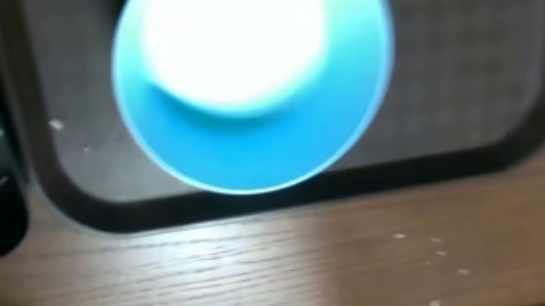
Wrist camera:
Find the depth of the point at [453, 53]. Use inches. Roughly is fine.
roughly 12 in

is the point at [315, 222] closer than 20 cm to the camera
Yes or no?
no

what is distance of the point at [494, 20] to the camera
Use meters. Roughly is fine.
roughly 0.30 m

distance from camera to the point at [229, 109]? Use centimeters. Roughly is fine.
roughly 28 cm

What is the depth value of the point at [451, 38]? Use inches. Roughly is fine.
roughly 12 in

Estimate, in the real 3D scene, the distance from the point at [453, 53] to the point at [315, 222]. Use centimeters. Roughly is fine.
roughly 12 cm

